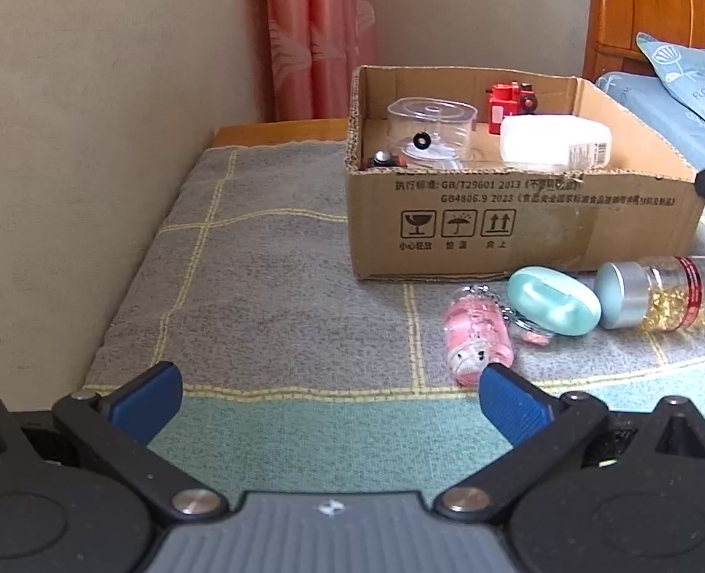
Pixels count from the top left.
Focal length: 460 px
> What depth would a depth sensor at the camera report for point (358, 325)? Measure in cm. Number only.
26
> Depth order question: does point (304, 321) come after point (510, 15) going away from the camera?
no
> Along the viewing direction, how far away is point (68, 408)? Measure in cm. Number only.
8
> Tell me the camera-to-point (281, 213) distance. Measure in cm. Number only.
34
